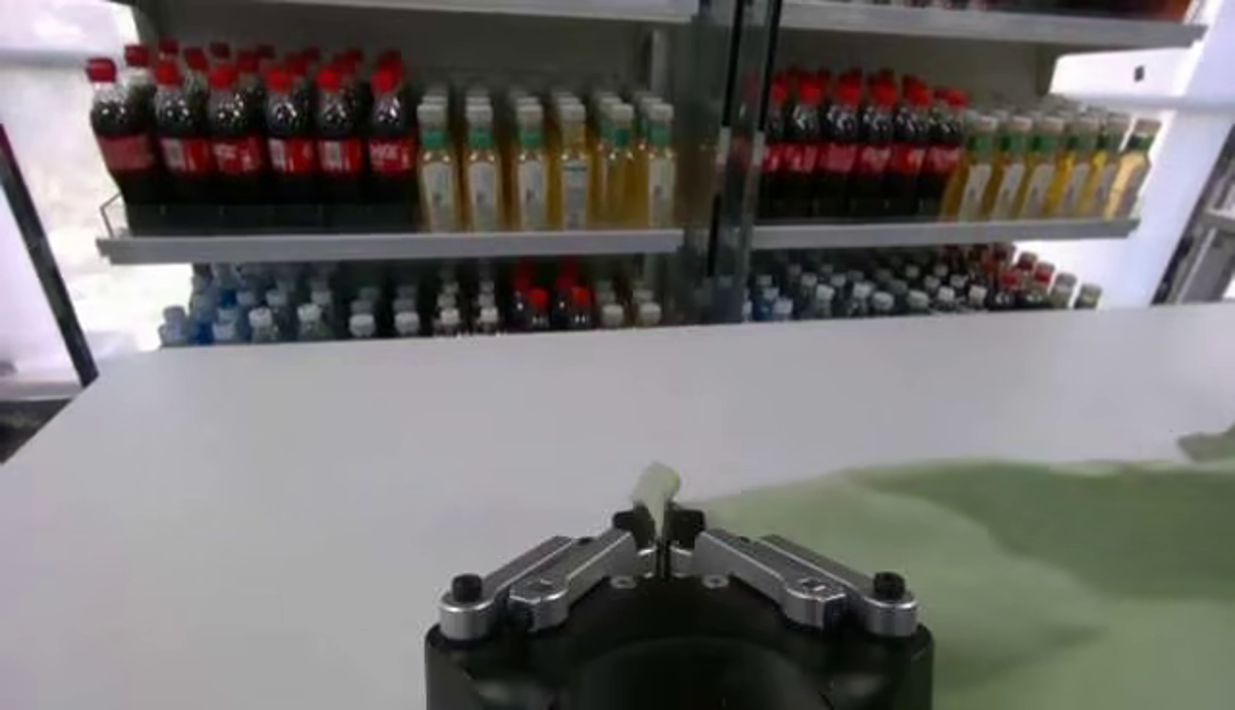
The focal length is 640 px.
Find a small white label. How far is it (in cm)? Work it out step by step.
Pixel: (483, 170)
Opposite edges: (482, 162), (484, 230)
Span in the image = √((484 - 482)² + (230 - 162)²) = 68 px
Physical span ≈ 10.5 cm
Distance = focal length × physical span / span in the image = 640 × 10.5 / 68 = 98.8 cm
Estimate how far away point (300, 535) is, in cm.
34.2
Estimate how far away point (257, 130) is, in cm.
91.5
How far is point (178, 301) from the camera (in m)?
1.48
